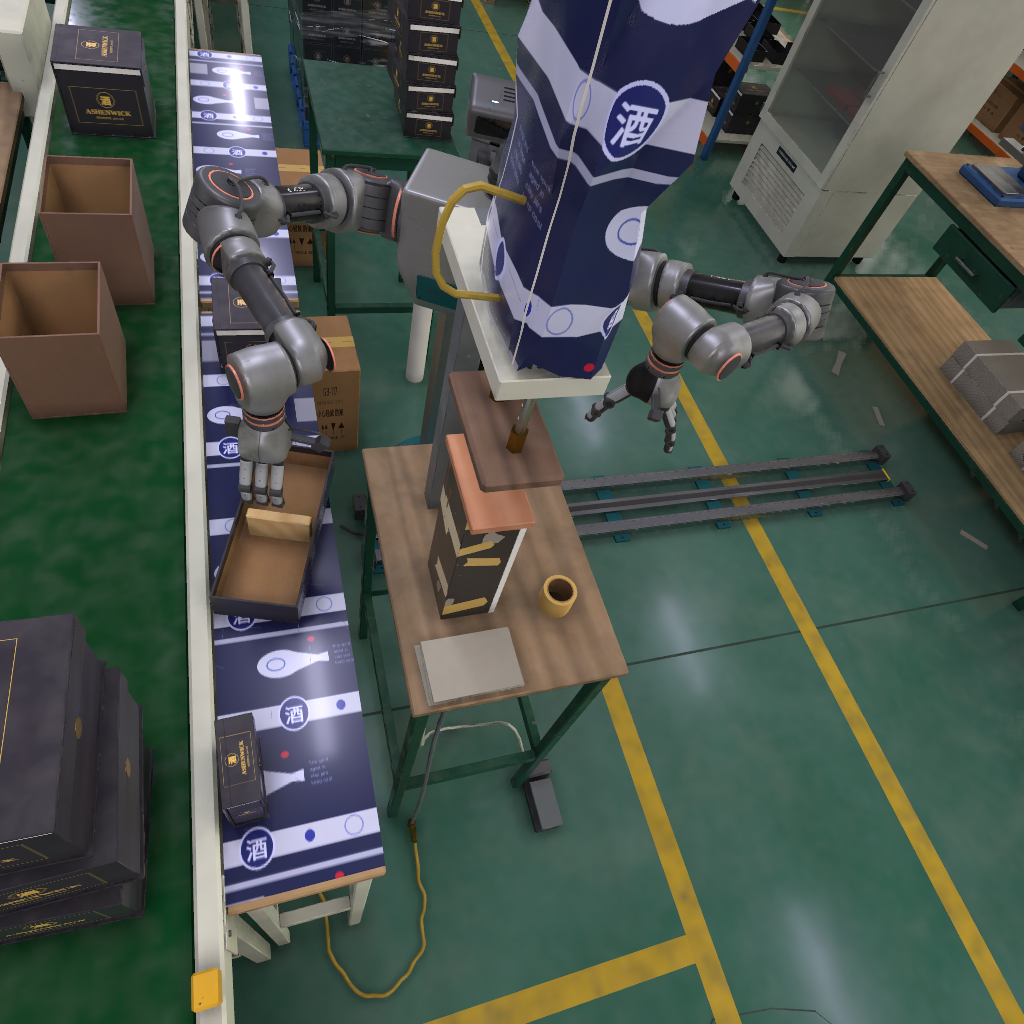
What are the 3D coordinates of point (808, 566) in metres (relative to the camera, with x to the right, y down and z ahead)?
(1.130, 0.208, 2.647)

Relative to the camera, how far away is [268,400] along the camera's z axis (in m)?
0.95

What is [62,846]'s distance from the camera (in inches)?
26.88

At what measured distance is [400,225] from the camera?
53.58 inches

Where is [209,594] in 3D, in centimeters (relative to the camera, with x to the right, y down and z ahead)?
(-51.2, 14.0, 117.6)

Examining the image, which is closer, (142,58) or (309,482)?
(309,482)

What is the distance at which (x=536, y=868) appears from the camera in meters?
1.85

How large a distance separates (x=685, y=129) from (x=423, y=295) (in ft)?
3.38

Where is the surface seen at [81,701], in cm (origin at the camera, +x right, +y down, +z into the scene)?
(-46.3, 20.4, 74.7)

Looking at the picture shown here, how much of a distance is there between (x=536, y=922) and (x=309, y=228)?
2.66 meters

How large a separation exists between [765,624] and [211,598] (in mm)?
1934

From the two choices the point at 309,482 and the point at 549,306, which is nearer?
the point at 549,306

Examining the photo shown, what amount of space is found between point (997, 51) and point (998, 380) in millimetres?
1517

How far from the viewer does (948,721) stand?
2377mm

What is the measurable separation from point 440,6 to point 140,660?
6.034ft

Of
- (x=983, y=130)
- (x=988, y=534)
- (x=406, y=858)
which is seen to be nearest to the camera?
(x=406, y=858)

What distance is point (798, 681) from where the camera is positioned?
234.7cm

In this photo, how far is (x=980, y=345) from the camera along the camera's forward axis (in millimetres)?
3035

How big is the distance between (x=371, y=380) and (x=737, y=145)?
133.04 inches

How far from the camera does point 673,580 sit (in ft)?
8.14

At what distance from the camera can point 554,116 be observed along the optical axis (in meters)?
0.56

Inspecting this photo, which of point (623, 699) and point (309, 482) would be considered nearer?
point (309, 482)

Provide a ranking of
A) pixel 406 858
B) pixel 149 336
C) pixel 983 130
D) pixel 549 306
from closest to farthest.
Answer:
1. pixel 549 306
2. pixel 149 336
3. pixel 406 858
4. pixel 983 130
